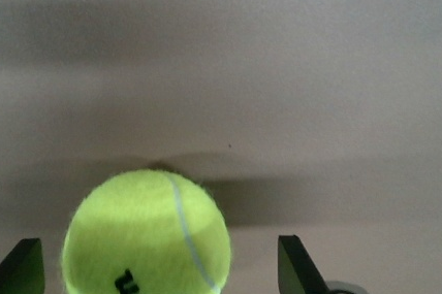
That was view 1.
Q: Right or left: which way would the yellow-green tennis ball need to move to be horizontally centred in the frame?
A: right
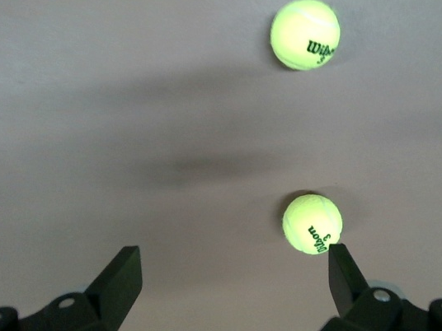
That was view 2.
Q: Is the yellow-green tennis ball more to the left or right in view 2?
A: right
